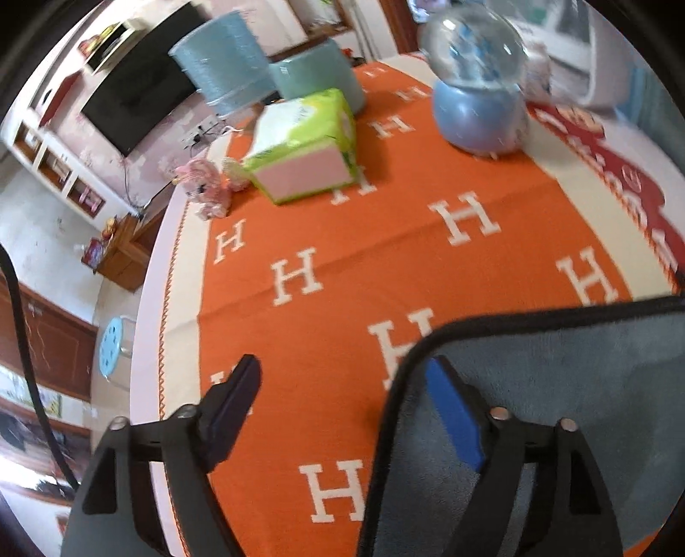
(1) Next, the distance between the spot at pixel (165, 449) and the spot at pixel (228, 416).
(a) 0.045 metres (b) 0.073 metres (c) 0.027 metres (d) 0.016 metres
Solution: c
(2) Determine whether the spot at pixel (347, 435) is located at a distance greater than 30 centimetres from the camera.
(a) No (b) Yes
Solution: a
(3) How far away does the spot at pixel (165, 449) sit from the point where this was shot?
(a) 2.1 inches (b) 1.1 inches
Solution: a
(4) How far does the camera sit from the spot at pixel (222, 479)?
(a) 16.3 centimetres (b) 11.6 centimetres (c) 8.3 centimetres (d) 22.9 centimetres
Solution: a
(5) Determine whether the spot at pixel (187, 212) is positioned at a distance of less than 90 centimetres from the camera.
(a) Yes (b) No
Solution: a
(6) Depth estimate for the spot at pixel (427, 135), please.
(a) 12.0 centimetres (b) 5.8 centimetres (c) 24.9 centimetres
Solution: c
